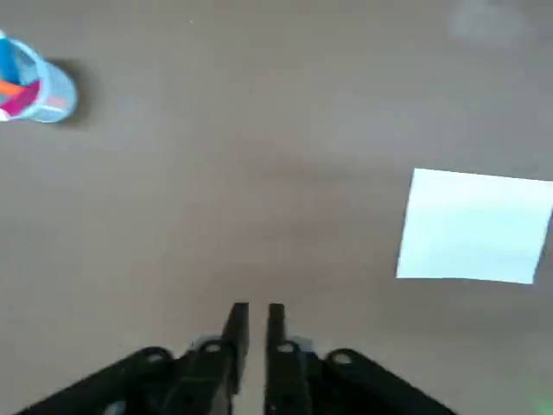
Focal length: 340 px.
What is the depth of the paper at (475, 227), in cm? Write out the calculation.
Real size ≈ 20.7 cm
Endpoints: (471, 279), (481, 175)
Apparent size = √((481 - 471)² + (279 - 175)²) = 104 px
Distance from the camera = focal length × real size / apparent size = 340 × 20.7 / 104 = 67.7 cm
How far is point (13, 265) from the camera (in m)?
0.506
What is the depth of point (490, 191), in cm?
63.7
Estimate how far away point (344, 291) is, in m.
0.625
